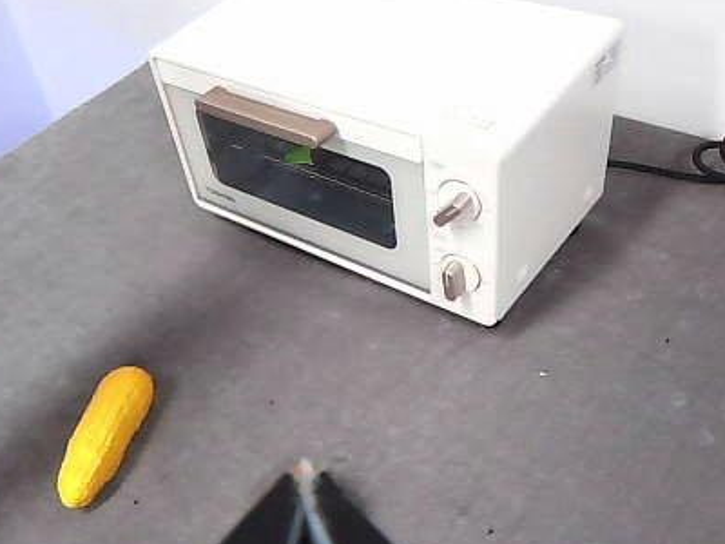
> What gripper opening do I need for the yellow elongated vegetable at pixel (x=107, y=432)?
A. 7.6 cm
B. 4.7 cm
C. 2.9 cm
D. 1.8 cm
B.
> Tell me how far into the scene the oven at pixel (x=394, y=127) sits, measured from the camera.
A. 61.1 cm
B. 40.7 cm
A.
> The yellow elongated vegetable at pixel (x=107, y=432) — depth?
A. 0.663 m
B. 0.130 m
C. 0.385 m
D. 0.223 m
A.
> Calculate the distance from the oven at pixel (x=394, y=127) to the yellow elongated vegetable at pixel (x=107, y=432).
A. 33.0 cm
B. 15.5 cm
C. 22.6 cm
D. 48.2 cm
A.
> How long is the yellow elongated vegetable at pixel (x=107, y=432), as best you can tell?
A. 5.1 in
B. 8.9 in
A.
